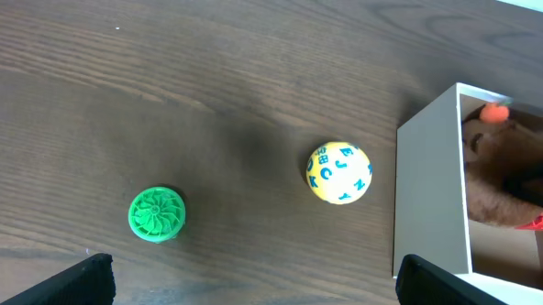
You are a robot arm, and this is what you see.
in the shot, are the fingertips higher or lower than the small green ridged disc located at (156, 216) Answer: Lower.
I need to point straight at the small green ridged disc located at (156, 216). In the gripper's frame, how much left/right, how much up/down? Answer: Left: 0.088 m; down: 0.092 m.
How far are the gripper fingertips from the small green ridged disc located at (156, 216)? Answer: 0.201 m.
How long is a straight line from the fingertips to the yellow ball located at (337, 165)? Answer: 0.209 m.
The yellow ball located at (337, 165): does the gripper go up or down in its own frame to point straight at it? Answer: Down.
